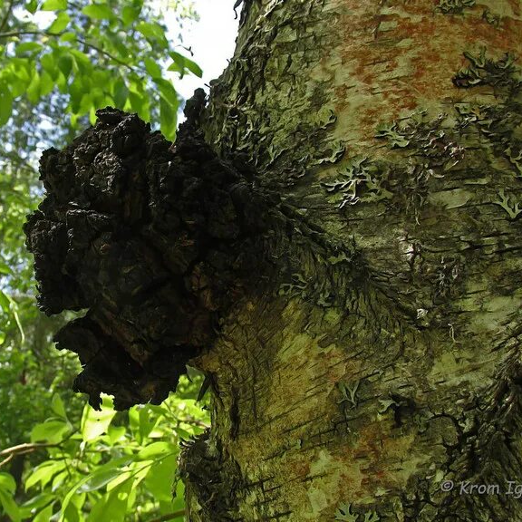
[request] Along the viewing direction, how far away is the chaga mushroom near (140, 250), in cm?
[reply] 49.9 cm.
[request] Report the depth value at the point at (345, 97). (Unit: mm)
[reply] 503 mm.
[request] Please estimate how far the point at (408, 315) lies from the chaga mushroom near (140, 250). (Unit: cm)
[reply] 16.3 cm.
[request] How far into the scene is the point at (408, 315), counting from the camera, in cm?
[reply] 44.9 cm.
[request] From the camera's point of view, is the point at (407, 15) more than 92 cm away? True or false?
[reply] False.
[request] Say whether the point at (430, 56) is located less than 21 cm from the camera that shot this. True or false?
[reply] False.
